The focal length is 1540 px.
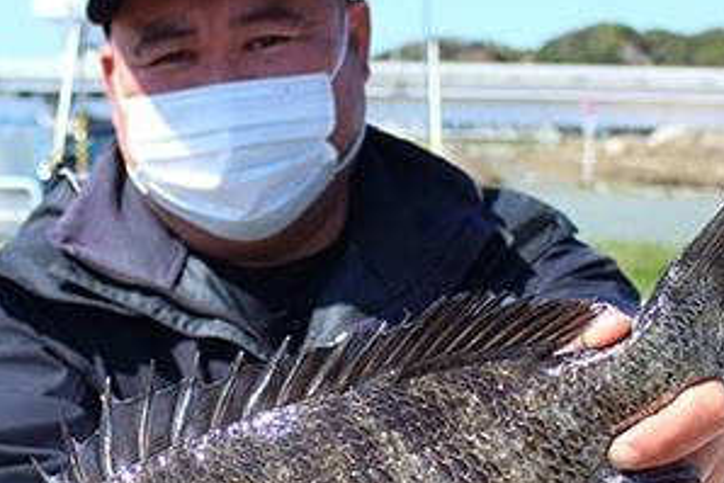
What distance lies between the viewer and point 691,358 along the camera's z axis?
6.31 feet

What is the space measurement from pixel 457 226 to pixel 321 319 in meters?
0.25

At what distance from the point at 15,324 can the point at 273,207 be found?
43 centimetres

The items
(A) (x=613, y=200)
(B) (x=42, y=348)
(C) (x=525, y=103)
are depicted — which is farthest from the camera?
(C) (x=525, y=103)

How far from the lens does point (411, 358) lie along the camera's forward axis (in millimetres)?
1878

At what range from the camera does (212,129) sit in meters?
2.28

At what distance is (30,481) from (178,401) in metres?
0.35

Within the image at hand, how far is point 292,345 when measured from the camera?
222cm

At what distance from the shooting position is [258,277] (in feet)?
7.69

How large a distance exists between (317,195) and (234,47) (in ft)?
0.84

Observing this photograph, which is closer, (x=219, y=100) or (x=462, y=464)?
(x=462, y=464)

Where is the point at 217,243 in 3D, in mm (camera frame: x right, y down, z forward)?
(-220, 4, 2344)

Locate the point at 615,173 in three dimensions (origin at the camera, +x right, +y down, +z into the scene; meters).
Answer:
(9.77, -2.58, 60.41)

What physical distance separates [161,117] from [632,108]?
57.6 meters

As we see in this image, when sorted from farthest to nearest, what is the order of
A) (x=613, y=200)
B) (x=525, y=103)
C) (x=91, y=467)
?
1. (x=525, y=103)
2. (x=613, y=200)
3. (x=91, y=467)

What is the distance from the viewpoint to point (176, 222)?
236 cm

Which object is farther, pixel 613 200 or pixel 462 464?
pixel 613 200

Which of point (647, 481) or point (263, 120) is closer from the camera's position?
point (647, 481)

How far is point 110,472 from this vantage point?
1.76 metres

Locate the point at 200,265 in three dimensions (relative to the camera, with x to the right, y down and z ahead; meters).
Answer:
(-0.24, 0.04, 2.26)

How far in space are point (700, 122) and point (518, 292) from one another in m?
59.1

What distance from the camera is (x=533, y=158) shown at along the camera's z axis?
7423 centimetres

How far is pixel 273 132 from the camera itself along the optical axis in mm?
2312
